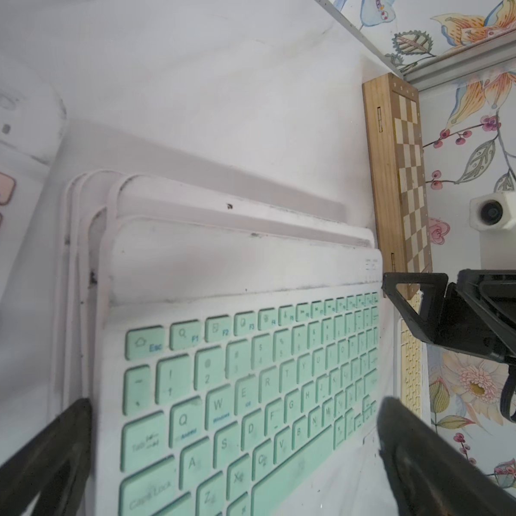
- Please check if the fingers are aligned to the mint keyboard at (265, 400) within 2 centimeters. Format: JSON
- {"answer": false}
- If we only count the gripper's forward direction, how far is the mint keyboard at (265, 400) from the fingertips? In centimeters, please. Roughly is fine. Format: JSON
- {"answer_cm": 3}
